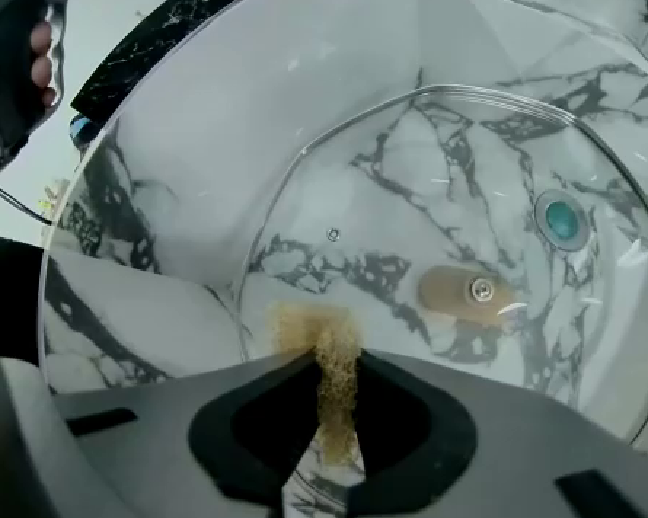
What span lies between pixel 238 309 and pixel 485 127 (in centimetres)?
31.4

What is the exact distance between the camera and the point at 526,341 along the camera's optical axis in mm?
124

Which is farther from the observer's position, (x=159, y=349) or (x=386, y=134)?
(x=386, y=134)

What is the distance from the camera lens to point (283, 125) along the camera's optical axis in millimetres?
137

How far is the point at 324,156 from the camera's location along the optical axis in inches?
7.39

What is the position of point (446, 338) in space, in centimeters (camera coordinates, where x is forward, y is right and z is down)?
(14.7, 9.0, 6.1)

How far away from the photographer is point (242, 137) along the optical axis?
4.94 inches

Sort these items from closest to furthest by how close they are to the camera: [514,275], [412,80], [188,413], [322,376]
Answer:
1. [188,413]
2. [322,376]
3. [514,275]
4. [412,80]

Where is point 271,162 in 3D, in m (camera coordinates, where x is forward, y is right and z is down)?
(0.154, -0.040, -0.072)

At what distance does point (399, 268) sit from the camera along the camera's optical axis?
0.171m

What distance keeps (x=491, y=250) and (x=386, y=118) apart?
0.168m

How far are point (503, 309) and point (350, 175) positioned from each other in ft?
0.577

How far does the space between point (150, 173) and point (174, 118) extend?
1.35 inches

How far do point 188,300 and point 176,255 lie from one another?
3.8cm

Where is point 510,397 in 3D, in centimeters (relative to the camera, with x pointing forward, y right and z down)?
(5.0, 5.8, 4.6)

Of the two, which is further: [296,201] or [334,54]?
[296,201]

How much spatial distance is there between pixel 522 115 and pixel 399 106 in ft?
0.407

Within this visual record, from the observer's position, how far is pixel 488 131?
16.9 centimetres

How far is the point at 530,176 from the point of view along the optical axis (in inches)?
5.74

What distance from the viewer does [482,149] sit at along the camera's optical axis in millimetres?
168

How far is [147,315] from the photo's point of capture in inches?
4.79

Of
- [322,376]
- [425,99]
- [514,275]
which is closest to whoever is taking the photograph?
[322,376]

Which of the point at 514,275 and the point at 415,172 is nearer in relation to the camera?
the point at 514,275
